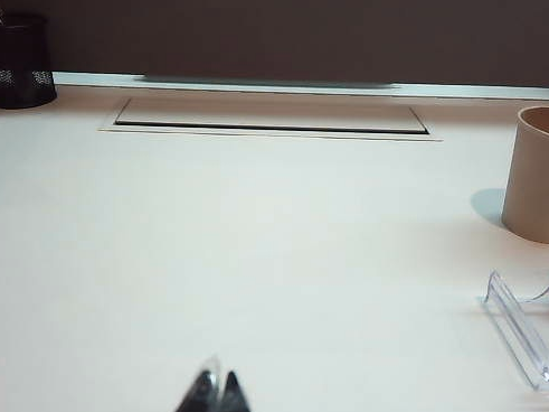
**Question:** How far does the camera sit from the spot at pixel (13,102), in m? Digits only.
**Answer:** 0.609

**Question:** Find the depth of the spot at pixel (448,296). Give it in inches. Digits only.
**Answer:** 13.9

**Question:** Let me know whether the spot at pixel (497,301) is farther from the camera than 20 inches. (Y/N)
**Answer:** N

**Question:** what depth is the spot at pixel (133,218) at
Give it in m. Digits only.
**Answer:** 0.418

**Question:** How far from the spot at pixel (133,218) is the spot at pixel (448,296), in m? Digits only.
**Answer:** 0.250

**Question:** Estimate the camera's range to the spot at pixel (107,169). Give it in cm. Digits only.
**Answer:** 49.0

